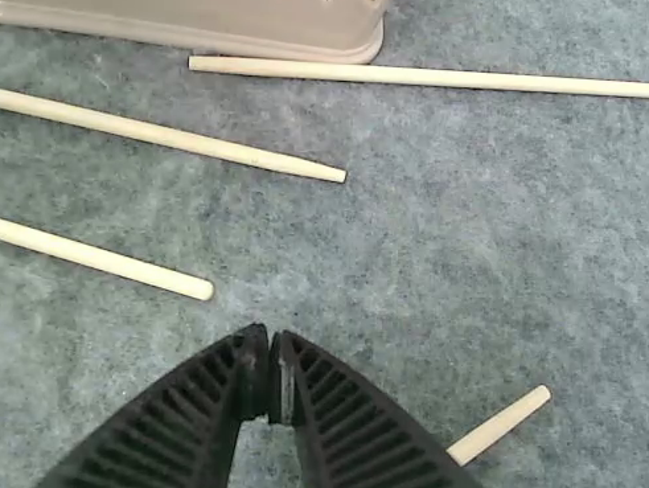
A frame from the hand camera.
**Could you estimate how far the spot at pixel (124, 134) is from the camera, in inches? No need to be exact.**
7

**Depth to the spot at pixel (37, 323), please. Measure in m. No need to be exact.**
0.16

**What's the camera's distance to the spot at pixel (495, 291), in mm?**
183

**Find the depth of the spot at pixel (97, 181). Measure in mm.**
176

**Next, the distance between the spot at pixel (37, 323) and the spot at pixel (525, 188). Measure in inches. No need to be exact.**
6

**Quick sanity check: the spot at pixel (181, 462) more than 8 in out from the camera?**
no

